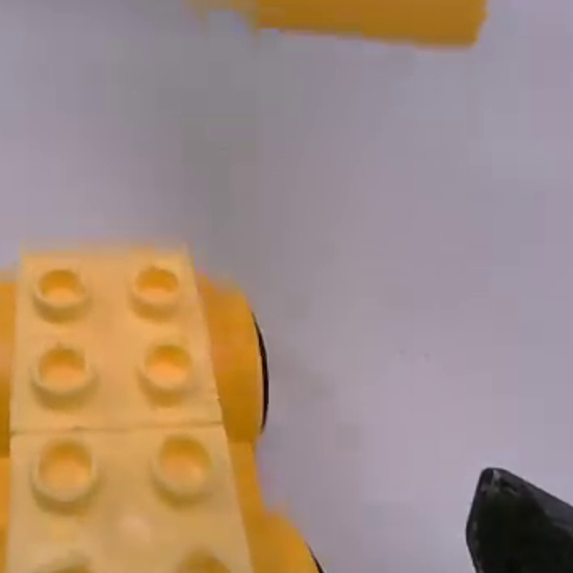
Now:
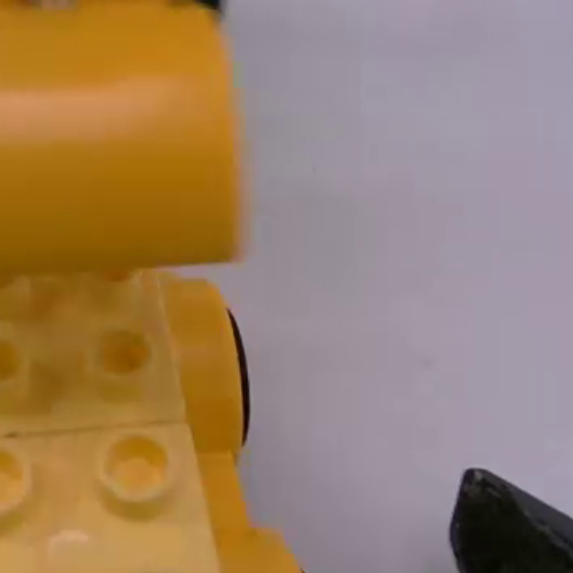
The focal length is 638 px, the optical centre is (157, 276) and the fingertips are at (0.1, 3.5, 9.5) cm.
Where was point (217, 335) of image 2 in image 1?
[244, 340]
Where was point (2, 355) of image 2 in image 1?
[67, 358]
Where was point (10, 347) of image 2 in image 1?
[74, 352]
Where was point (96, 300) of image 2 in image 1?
[145, 311]
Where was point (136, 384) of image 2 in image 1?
[181, 390]
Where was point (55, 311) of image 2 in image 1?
[112, 321]
